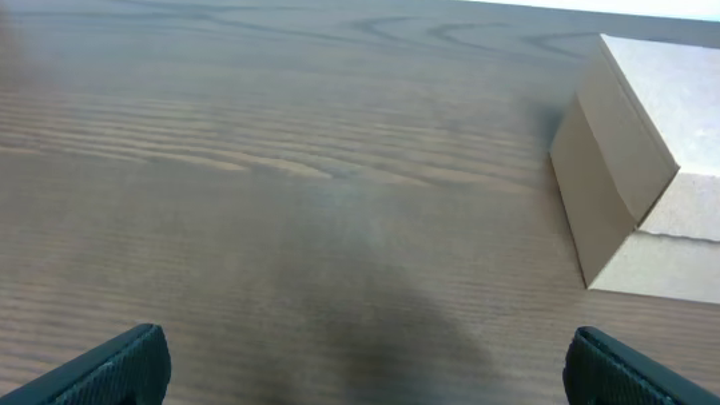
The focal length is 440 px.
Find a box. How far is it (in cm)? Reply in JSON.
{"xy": [671, 145], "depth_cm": 20.2}
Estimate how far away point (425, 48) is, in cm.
46.5
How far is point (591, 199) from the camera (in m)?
0.27
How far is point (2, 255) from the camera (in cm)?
25.9
